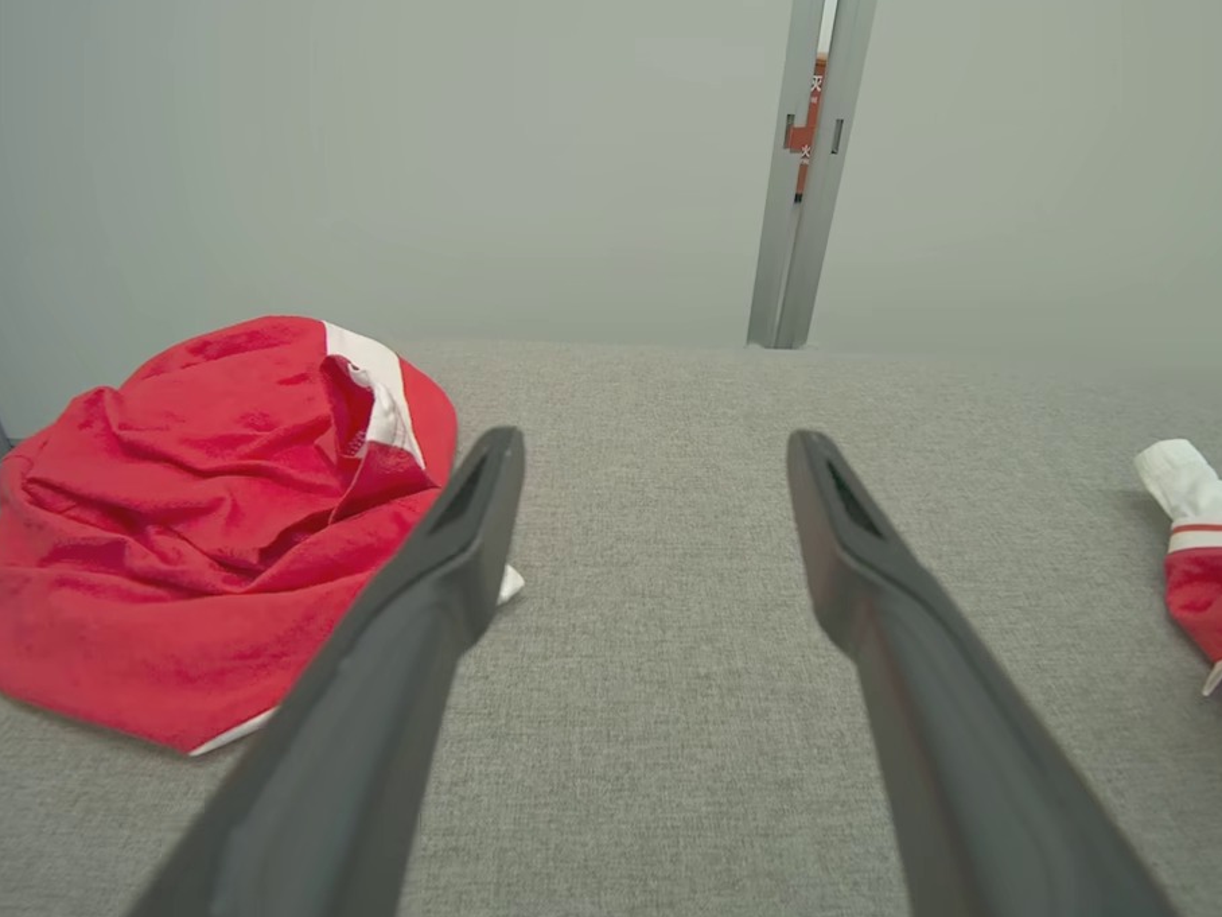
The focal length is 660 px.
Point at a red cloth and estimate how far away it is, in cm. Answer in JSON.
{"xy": [225, 485], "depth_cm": 27.3}
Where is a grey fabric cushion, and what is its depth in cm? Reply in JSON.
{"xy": [656, 781], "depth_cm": 20.1}
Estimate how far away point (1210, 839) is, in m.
0.191
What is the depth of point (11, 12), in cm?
59.7
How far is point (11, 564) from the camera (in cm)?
24.0
